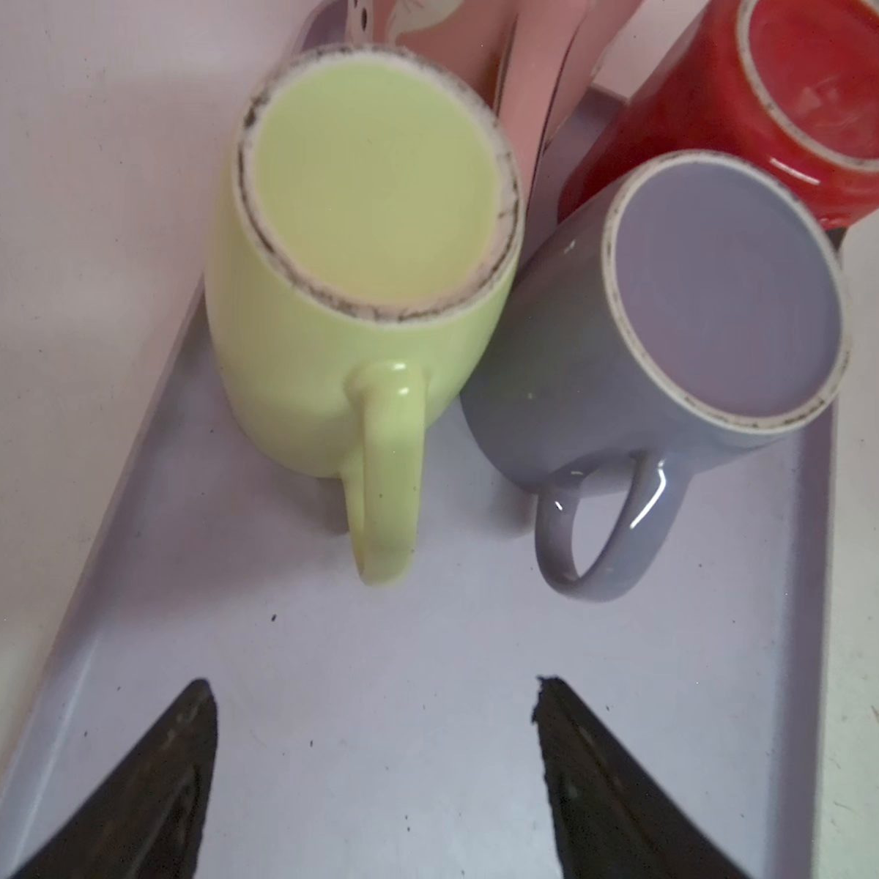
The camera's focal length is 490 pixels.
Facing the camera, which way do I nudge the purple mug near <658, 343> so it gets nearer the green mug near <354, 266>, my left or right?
right
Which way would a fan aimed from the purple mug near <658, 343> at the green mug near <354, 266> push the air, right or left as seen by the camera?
left
